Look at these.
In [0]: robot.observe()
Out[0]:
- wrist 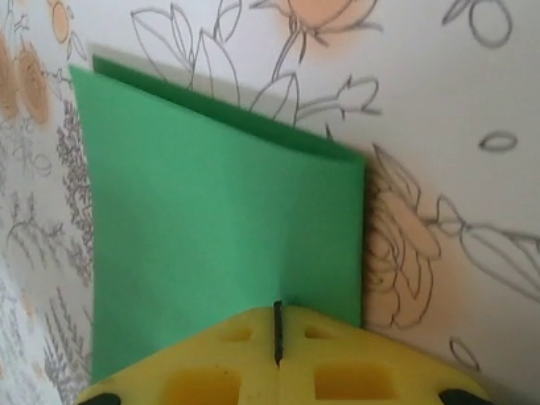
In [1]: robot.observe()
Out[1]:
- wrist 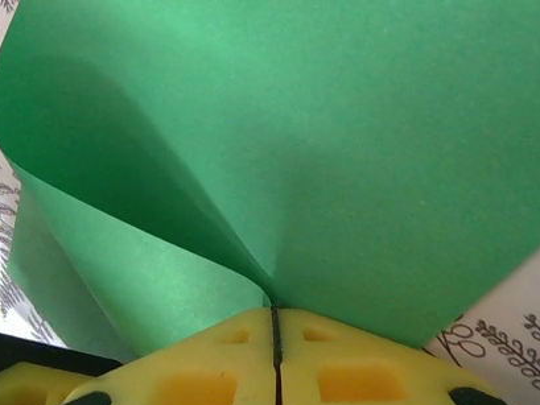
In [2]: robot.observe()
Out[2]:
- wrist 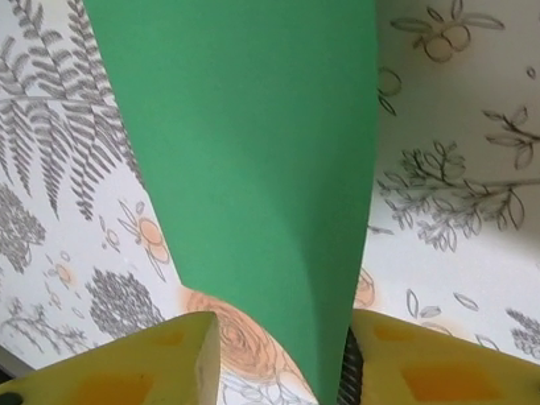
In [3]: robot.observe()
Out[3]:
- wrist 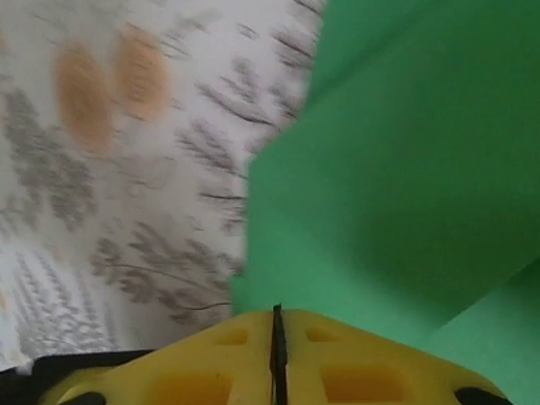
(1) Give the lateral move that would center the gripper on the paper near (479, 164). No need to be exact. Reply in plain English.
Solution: 32 millimeters to the right, roughly.
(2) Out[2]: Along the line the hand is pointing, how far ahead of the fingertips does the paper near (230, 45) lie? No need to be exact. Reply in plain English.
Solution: About 48 millimeters, forward only.
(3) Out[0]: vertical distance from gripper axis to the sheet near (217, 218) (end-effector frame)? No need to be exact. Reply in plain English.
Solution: I'd say 15 millimeters up.
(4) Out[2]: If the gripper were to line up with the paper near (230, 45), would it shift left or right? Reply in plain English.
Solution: Hmm, left.
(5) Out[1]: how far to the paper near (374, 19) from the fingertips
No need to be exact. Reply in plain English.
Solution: About 59 millimeters from the paper near (374, 19).
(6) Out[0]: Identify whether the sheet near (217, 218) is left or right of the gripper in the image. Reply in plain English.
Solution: For the sheet near (217, 218), it's left.
